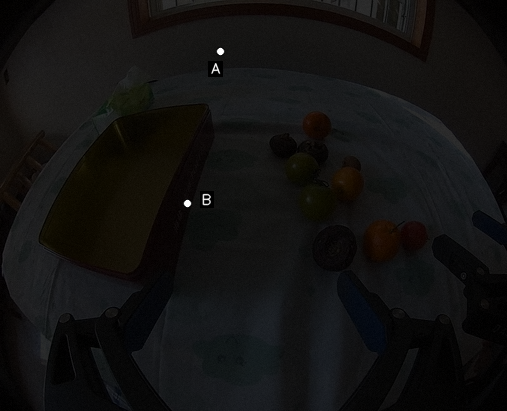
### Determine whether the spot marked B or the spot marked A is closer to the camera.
the spot marked B

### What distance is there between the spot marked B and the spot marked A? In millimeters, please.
901 mm

